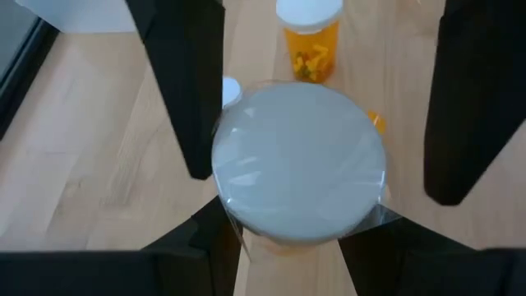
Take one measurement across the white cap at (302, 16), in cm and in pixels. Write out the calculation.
True span ≈ 3.9 cm
Edge pixels: (279, 16), (338, 16)
Span in pixels = 338 − 279 = 59 px
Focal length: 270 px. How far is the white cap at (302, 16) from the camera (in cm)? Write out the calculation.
Depth = focal length × true span ÷ span in pixels = 270 × 3.9 ÷ 59 = 17.8 cm
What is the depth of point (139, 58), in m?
0.291
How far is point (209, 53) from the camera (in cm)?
7.2
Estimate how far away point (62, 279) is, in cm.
3.6
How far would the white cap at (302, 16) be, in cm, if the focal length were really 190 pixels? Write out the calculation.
Depth = focal length × true span ÷ span in pixels = 190 × 3.9 ÷ 59 = 12.6 cm
